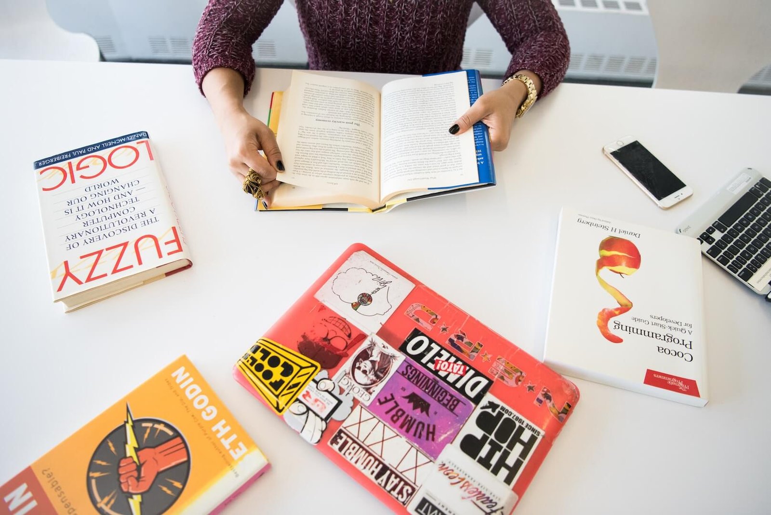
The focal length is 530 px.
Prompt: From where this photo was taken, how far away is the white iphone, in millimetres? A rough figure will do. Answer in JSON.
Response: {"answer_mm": 711}

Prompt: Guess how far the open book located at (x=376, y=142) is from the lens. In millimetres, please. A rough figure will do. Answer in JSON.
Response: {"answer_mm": 707}

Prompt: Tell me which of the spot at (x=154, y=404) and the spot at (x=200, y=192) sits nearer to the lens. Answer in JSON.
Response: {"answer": "spot at (x=154, y=404)"}

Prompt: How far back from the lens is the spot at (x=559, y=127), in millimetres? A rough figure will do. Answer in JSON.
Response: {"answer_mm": 757}

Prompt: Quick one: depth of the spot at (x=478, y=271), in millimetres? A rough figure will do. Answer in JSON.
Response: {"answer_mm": 634}

